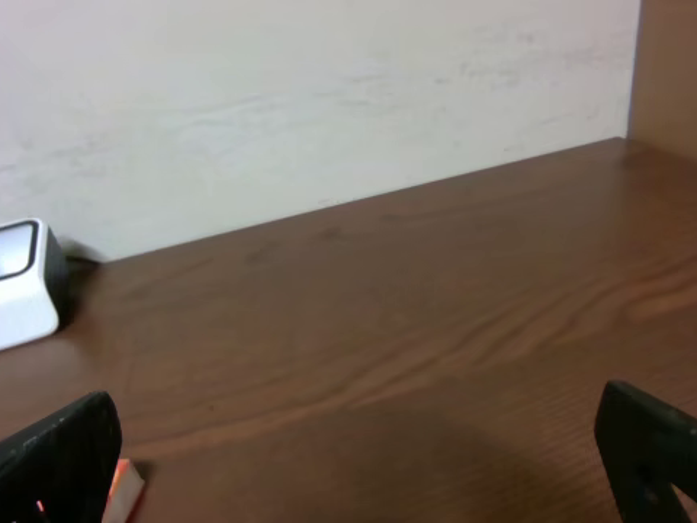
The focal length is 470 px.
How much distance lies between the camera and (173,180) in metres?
0.548

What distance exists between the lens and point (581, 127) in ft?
2.072

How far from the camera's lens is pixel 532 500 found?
0.243 metres

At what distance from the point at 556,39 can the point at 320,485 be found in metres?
0.567

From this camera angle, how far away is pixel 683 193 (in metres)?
0.490

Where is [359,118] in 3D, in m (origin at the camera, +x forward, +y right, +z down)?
(0.562, 0.013, -0.171)

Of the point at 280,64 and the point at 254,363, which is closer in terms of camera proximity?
the point at 254,363

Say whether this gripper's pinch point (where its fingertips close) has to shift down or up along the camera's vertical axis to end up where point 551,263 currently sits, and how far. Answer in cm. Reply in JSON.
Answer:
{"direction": "up", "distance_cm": 3.3}

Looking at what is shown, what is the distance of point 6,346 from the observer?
44.4 centimetres

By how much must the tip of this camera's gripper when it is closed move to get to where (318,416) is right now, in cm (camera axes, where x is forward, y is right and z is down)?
(22.1, -2.0, 6.9)

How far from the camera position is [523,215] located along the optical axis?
1.659ft

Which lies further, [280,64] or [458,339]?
[280,64]

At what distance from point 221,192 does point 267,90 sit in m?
0.132

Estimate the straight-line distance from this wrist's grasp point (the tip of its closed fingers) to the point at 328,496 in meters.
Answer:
0.196

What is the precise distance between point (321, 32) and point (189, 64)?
0.146m

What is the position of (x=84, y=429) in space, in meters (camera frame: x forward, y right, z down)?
(0.083, -0.047, 0.030)

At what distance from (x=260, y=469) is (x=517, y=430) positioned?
15.7cm

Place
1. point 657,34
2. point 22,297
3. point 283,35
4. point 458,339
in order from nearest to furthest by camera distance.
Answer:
point 458,339
point 22,297
point 283,35
point 657,34

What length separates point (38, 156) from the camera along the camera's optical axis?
0.506 metres

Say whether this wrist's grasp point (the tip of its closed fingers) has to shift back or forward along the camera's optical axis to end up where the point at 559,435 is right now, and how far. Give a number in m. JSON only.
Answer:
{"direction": "forward", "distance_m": 0.177}

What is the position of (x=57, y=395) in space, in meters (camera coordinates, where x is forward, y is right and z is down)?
(0.380, -0.236, 0.109)

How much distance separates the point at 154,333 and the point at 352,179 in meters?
0.298

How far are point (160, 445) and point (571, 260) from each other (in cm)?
36.4

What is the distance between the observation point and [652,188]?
1.674 ft

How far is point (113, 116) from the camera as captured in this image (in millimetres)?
504

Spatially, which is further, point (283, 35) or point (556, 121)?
point (556, 121)

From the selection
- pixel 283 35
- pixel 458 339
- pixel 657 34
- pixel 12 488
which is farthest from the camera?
pixel 657 34
